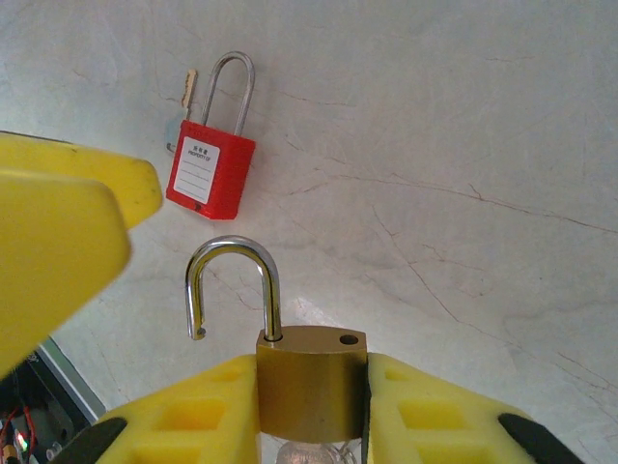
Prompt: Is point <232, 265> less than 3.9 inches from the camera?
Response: no

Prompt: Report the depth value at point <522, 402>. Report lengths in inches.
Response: ~5.8 inches

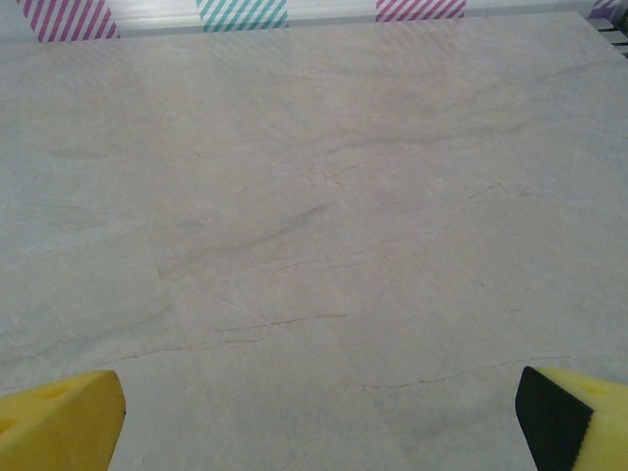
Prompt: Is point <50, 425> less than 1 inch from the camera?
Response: no

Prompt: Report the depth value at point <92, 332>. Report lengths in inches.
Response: ~7.1 inches

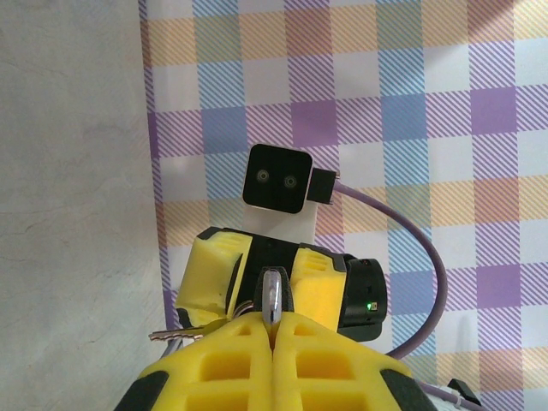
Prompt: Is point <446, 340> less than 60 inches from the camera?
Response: yes

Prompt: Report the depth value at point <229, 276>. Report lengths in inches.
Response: ~5.6 inches

